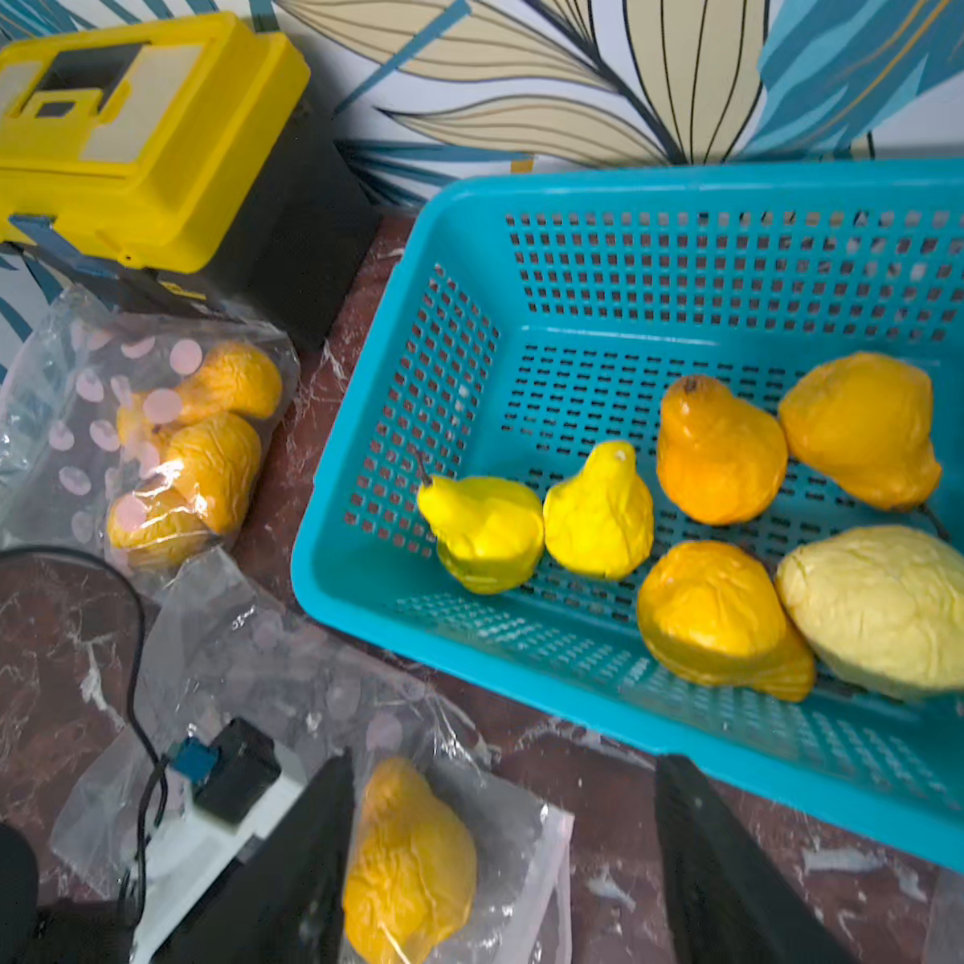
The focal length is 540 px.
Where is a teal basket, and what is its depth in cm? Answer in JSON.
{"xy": [830, 792], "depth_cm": 18.6}
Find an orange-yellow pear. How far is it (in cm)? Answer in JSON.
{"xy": [407, 859], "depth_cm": 27.4}
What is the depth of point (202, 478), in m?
0.411
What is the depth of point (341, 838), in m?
0.088
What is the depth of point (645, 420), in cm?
36.2
